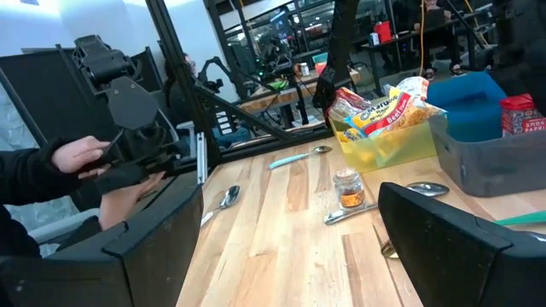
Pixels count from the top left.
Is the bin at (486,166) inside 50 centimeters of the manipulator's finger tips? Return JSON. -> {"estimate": true}
